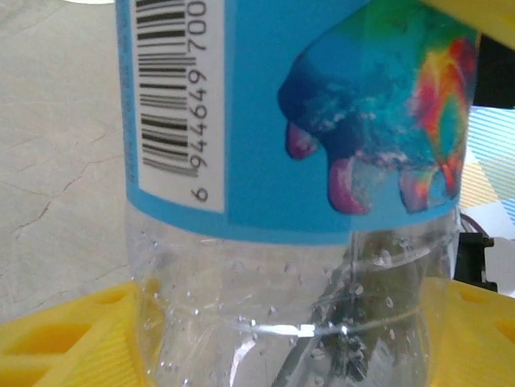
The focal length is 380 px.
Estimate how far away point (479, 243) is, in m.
0.364
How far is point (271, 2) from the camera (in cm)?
5.2
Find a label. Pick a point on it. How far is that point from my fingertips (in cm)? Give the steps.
Where the fingertips would meet: pixel (289, 299), depth ≈ 9.3 cm
Label: pixel (297, 95), depth ≈ 5.5 cm
Forward = object depth - fingertip depth = 5.5 - 9.3 = -3.8 cm
Right of the fingertips ≈ 0.1 cm
Down from the fingertips ≈ -4.4 cm
Straight-line distance = √(forward² + right² + down²) = √((-3.8)² + 0.1² + (-4.4)²) = 5.8 cm
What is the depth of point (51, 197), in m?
0.265
